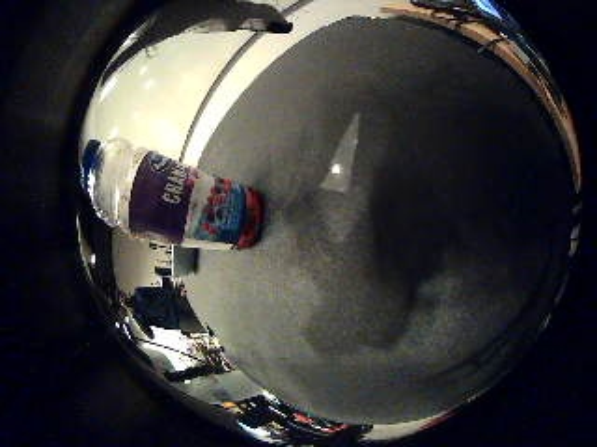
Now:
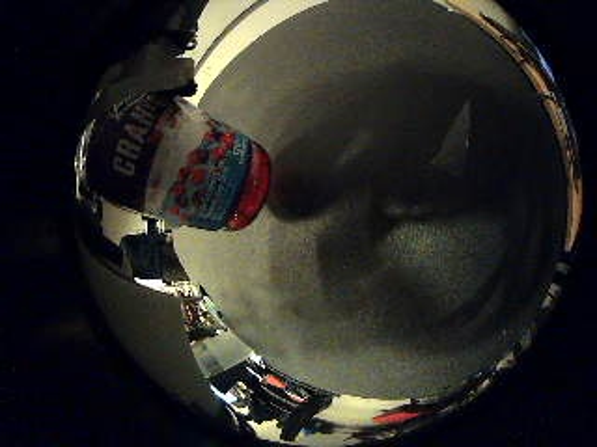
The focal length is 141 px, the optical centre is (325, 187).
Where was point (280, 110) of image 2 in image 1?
[242, 171]
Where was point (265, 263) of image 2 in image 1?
[238, 294]
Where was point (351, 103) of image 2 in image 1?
[278, 156]
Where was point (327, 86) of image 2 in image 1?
[266, 145]
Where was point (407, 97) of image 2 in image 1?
[312, 137]
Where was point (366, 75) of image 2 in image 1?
[288, 128]
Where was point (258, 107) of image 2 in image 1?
[231, 169]
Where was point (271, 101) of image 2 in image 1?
[238, 163]
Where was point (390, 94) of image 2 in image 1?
[301, 139]
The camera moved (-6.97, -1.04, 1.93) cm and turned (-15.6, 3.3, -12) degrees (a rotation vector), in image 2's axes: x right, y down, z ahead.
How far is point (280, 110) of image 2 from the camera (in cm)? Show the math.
Match in image 1: (242, 171)
Lens distortion: too large to triangulate
Depth by eye ≈ 14.9 cm
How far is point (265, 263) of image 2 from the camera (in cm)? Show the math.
Match in image 1: (238, 294)
Lens distortion: too large to triangulate
Depth by eye ≈ 12.1 cm
